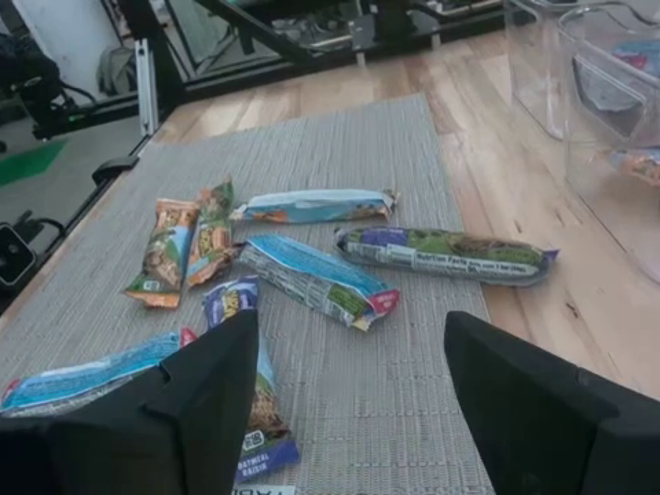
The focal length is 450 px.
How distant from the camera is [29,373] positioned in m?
0.292

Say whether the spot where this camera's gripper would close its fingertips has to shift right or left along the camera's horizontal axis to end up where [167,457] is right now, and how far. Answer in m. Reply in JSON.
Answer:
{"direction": "left", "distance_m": 0.026}

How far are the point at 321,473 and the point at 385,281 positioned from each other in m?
0.127

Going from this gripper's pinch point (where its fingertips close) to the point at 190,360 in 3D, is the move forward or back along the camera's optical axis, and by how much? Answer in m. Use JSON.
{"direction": "back", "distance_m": 0.035}

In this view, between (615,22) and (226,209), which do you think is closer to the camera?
(615,22)

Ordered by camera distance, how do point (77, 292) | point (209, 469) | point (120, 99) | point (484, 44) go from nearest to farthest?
point (209, 469), point (77, 292), point (484, 44), point (120, 99)

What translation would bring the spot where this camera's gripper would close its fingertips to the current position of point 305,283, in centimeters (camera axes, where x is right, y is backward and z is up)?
(-2.1, -17.8, -0.4)

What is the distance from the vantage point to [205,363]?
0.074 meters

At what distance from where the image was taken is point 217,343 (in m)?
0.083

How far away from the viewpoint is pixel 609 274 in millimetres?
261

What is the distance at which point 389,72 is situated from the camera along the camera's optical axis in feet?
2.036

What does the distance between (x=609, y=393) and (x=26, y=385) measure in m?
0.300

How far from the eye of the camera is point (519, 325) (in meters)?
0.245

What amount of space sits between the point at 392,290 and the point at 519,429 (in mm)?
187

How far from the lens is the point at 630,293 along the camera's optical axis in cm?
24.7

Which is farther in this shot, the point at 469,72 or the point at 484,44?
the point at 484,44

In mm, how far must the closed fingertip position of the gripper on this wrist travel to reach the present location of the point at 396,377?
137

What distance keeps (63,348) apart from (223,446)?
28.7cm

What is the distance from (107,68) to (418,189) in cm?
381.4

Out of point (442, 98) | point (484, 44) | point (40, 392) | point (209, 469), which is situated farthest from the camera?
point (484, 44)

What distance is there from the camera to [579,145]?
34.6cm

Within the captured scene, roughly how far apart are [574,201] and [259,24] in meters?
0.575

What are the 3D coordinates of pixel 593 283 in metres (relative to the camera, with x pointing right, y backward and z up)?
(0.148, -0.258, -0.021)

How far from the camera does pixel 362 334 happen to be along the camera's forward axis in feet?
0.858

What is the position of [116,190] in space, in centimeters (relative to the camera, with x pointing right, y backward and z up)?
(-24.9, -50.7, 6.6)

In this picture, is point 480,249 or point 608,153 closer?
point 480,249

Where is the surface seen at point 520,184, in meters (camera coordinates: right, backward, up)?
(0.144, -0.346, 0.048)
